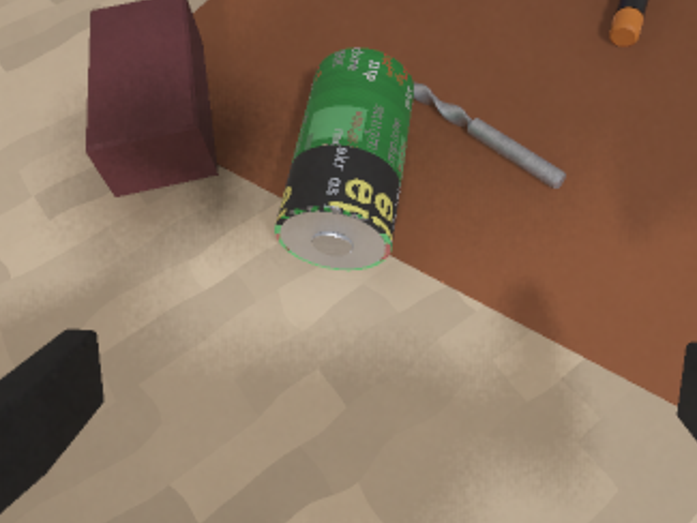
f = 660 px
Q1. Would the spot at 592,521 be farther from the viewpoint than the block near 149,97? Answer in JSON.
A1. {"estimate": false}

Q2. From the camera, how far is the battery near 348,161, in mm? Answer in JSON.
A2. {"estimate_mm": 176}

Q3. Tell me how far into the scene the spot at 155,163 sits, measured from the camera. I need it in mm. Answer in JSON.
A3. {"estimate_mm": 208}

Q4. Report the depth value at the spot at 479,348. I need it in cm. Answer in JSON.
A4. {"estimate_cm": 18.2}

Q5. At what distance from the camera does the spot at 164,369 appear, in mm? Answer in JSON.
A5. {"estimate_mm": 187}

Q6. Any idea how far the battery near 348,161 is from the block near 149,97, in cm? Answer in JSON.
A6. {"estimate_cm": 7.4}

